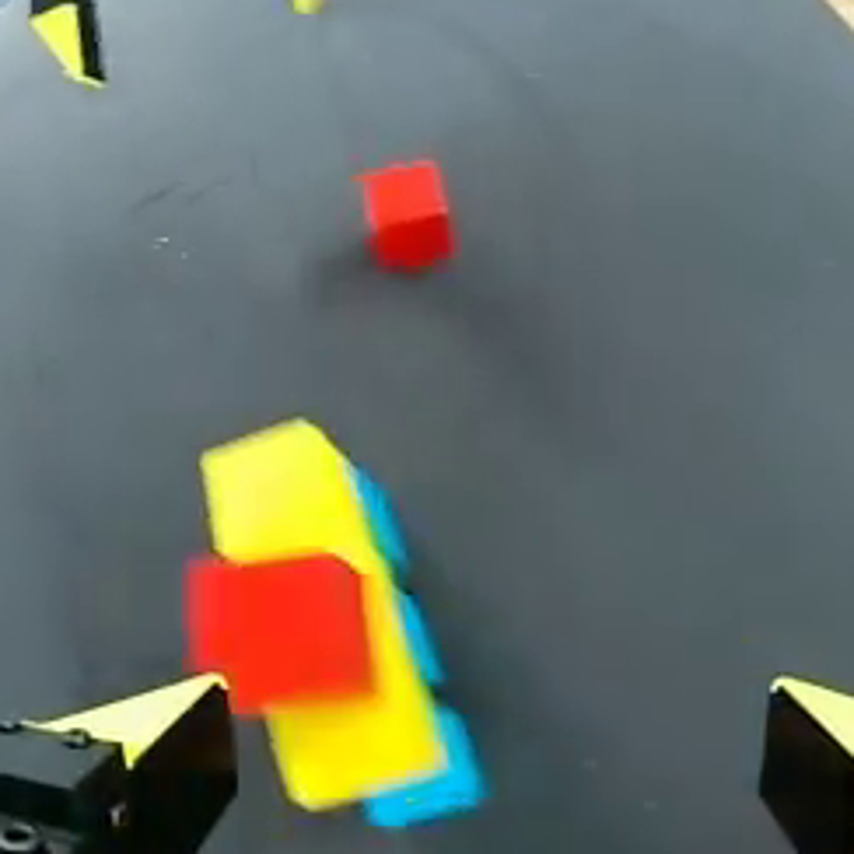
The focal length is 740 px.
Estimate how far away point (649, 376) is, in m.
0.275
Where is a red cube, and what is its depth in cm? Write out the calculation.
Location: (411, 229)
Edges: (398, 165), (419, 271)
Size in pixels = sqrt((419 - 398)^2 + (271 - 165)^2) = 108 px
Actual size: about 4.5 cm
Distance = focal length * actual size / size in pixels = 740 * 4.5 / 108 = 30.8 cm
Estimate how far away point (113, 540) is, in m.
0.269
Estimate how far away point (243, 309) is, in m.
0.306
